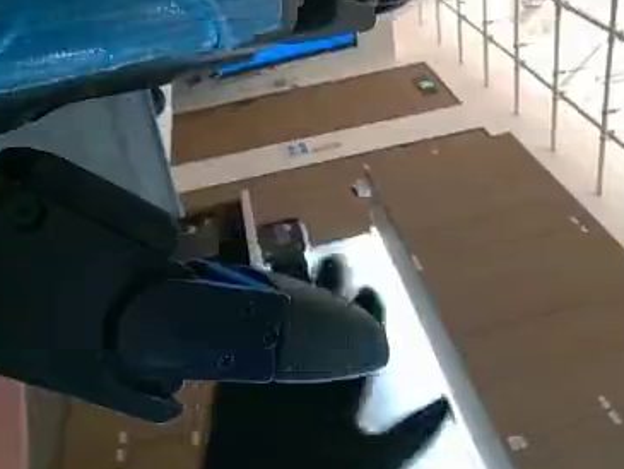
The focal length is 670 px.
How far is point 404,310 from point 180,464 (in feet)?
4.089

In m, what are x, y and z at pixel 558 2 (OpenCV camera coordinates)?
(1.464, -1.379, 3.908)

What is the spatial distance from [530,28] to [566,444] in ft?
9.423

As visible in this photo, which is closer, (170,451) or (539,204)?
(170,451)

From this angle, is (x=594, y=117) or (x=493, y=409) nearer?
(x=493, y=409)

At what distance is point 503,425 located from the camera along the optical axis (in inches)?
97.16

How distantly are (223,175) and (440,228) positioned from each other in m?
1.510

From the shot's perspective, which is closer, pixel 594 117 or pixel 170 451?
pixel 170 451

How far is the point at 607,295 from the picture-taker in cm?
292.3

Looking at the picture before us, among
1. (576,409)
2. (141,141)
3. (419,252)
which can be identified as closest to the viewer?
(141,141)

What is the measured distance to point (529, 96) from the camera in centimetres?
442.6

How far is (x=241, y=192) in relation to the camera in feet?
13.414

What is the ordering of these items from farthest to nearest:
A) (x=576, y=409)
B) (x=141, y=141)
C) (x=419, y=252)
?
1. (x=419, y=252)
2. (x=576, y=409)
3. (x=141, y=141)

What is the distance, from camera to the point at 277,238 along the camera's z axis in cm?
368.4

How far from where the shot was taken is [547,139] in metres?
4.161

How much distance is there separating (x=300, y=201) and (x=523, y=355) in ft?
5.506

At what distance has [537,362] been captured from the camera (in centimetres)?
267.6

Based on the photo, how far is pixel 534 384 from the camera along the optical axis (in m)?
2.596

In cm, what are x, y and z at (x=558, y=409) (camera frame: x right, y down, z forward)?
(89.3, 63.3, 248.5)

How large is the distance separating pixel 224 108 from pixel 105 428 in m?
2.930

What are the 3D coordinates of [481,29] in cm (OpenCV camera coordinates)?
(123.2, -149.0, 480.3)

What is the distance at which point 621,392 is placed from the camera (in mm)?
2515

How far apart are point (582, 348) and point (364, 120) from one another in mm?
2364
